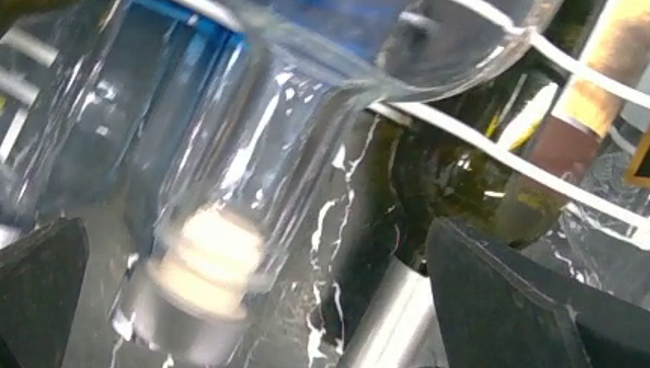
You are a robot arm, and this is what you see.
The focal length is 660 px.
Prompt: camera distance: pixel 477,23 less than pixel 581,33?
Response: Yes.

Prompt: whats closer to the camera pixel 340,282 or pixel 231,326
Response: Pixel 231,326 is closer to the camera.

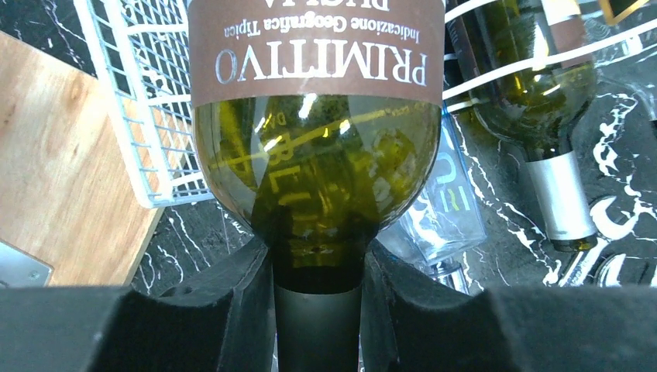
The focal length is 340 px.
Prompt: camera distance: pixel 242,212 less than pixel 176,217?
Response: Yes.

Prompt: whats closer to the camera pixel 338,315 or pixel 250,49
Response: Pixel 250,49 is closer to the camera.

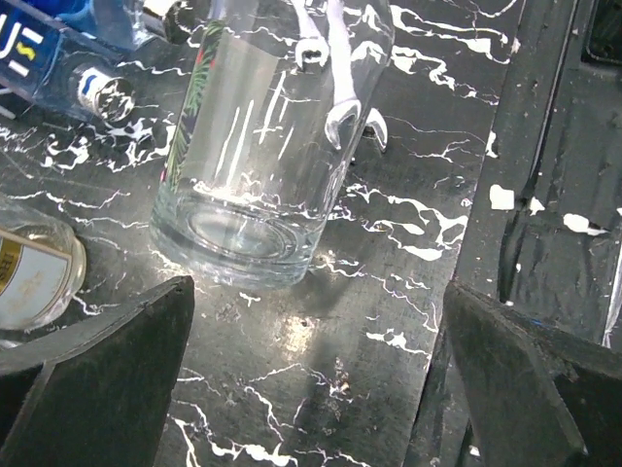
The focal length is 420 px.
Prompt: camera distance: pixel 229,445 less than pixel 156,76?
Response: Yes.

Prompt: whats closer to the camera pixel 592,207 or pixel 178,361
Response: Pixel 178,361 is closer to the camera.

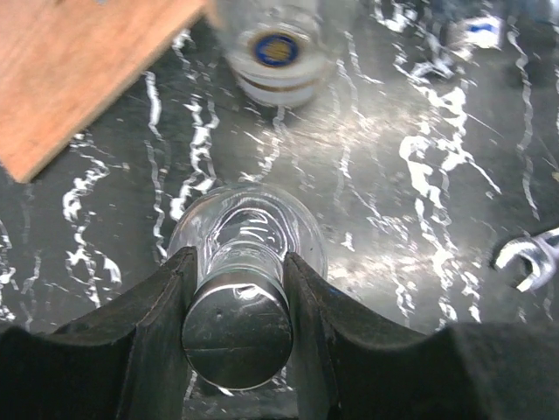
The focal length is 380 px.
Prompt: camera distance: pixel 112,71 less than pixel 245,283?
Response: No.

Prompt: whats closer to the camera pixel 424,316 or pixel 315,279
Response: Pixel 315,279 is closer to the camera.

